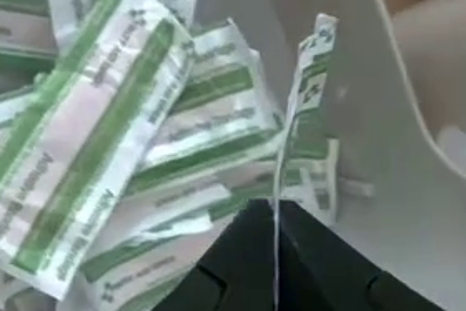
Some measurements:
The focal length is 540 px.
(1) Need depth of the narrow pale green-white packet at (47, 192) from the camera. (in mm) No need to be exact.
Solution: 147 millimeters
(2) How wide is the narrow pale green-white packet at (47, 192) from the gripper's point of view, in mm? No need to be exact.
Solution: 33 millimeters
(3) Along whichever side is longest, how long is the narrow pale green-white packet at (47, 192), in mm? No need to be exact.
Solution: 85 millimeters
